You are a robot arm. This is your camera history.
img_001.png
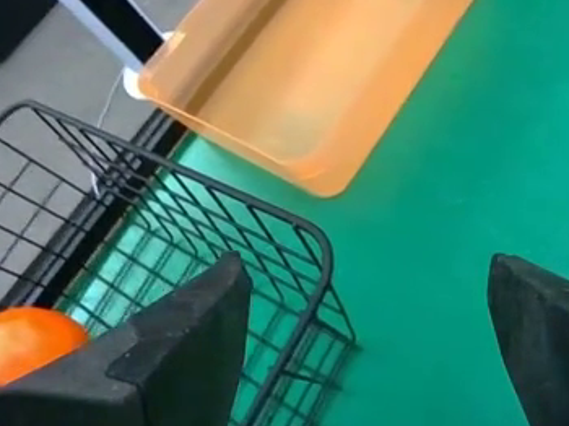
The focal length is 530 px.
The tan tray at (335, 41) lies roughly 14.4 inches from the fingertips.
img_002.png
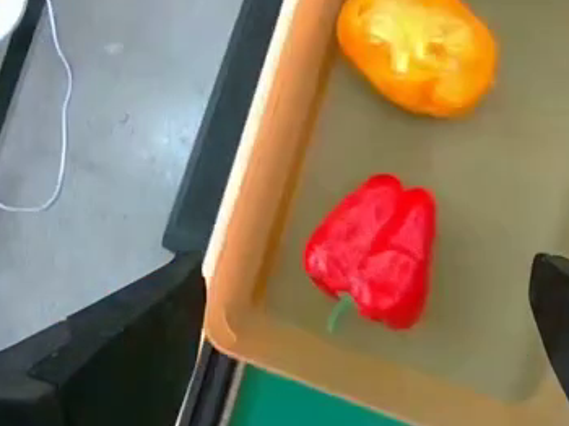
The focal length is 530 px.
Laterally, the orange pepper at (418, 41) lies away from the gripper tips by 1.4 inches to the right.
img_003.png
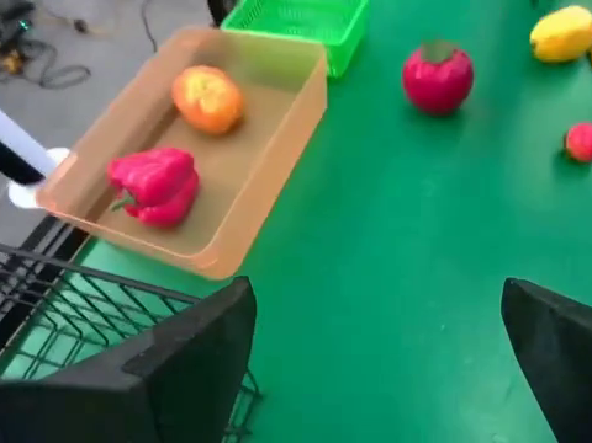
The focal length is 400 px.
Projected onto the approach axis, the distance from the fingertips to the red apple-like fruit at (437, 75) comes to 12.0 inches.
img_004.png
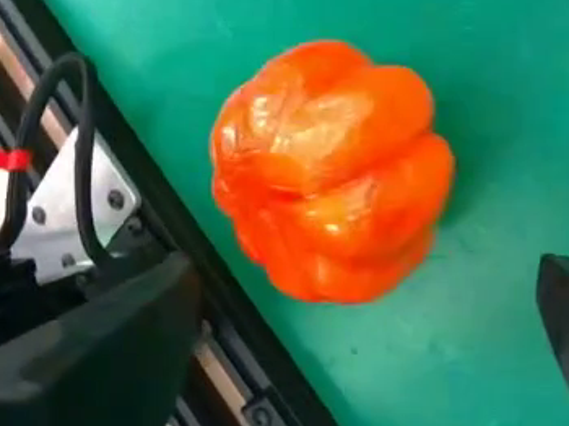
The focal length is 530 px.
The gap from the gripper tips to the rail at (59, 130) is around 8.5 inches.
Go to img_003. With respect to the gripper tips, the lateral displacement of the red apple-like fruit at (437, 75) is 3.0 inches to the right.
